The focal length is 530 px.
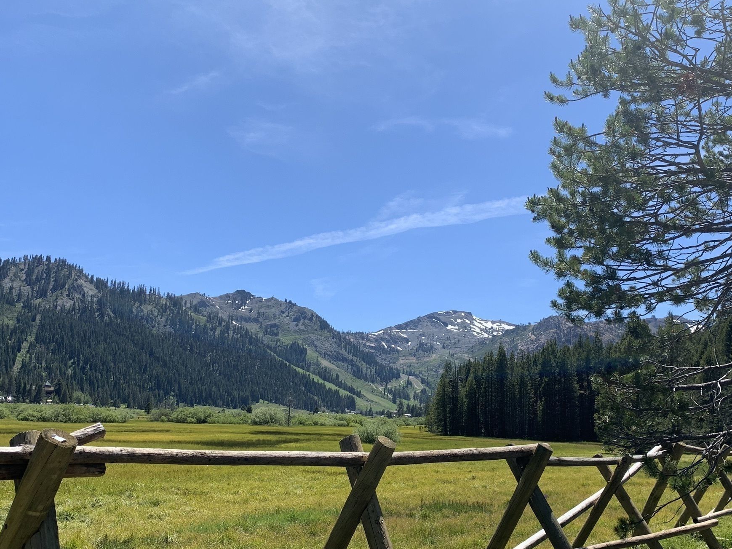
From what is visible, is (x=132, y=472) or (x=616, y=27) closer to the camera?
(x=616, y=27)

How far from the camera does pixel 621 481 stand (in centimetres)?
705

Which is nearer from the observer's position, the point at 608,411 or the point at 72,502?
the point at 608,411

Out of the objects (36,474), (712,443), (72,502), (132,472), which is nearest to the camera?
(36,474)

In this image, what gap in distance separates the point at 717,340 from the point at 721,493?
14.3m

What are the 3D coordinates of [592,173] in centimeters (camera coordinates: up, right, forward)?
(148, 333, 766)

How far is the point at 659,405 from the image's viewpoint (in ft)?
22.9

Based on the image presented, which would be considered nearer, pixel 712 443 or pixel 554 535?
pixel 554 535

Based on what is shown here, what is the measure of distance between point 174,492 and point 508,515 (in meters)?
19.6

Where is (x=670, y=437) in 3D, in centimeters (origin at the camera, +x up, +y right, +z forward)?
(-216, 405, 680)

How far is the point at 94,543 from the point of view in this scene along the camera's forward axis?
10.9 m

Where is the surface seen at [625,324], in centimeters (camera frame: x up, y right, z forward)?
(-76, 393, 782)

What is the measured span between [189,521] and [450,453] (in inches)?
465

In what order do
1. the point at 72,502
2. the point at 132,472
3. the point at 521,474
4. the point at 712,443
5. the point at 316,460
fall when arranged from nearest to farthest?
the point at 316,460 < the point at 521,474 < the point at 712,443 < the point at 72,502 < the point at 132,472

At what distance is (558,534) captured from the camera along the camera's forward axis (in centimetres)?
547

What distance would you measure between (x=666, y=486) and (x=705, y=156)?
4942 mm

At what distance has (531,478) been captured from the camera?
209 inches

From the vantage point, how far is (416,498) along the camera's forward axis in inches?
762

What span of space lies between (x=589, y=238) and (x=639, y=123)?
1717 millimetres

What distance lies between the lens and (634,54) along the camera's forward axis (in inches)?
280

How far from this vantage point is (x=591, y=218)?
7567mm

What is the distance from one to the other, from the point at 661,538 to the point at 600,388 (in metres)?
2.06

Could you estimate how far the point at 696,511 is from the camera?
311 inches
